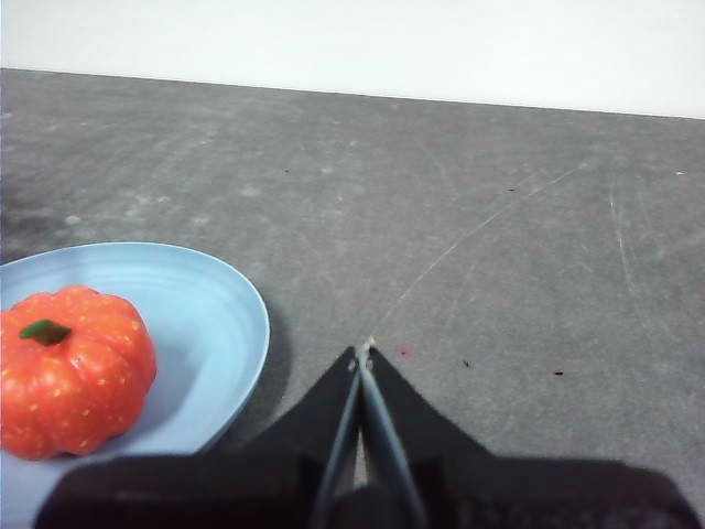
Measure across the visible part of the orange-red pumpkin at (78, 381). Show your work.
True size ~ 7.7 cm
Edge pixels: (78, 285), (78, 454)
Size in the image = 454 - 285 = 169 px
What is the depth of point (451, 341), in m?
0.31
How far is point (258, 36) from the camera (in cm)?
70.9
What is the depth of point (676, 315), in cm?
33.3
